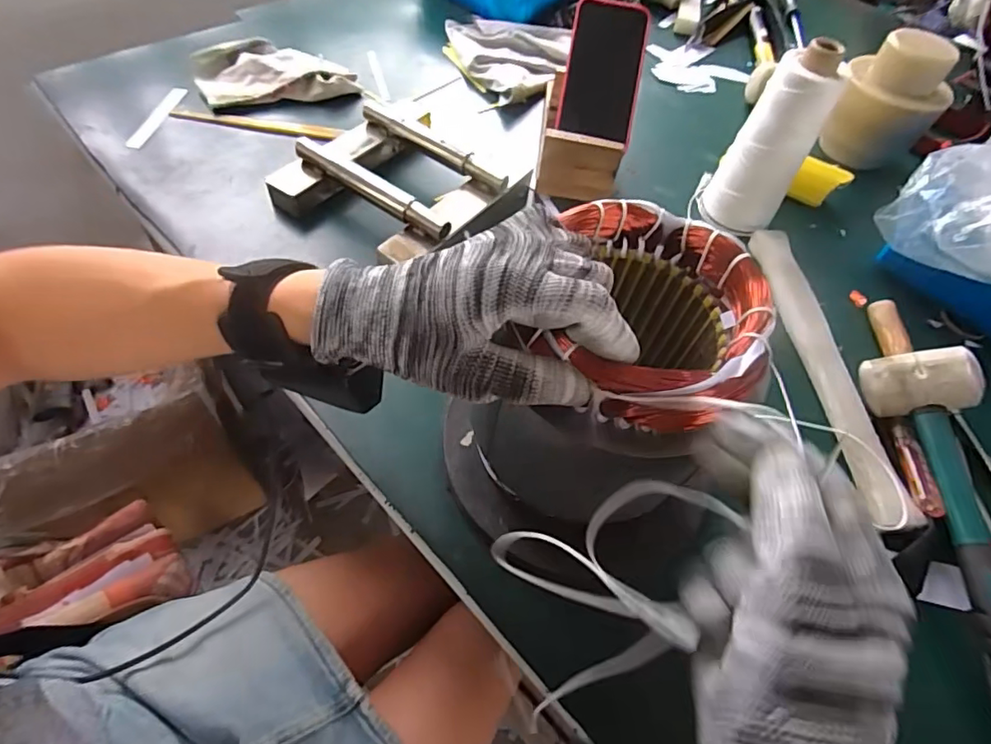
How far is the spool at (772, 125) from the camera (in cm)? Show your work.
Endpoints: (832, 38), (724, 228)
Actual size ≈ 20.6 cm
Size in pixels = √((832 - 724)² + (228 - 38)²) = 219 px
Focal length ≈ 540 px
Distance from the camera = focal length · actual size / size in pixels = 540 · 20.6 / 219 = 50.8 cm
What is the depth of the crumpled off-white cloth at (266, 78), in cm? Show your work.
Endpoints: (196, 85), (355, 73)
Actual size ≈ 18.3 cm
Size in pixels = √((355 - 196)² + (85 - 73)²) = 159 px
Distance from the camera = focal length · actual size / size in pixels = 540 · 18.3 / 159 = 62.2 cm
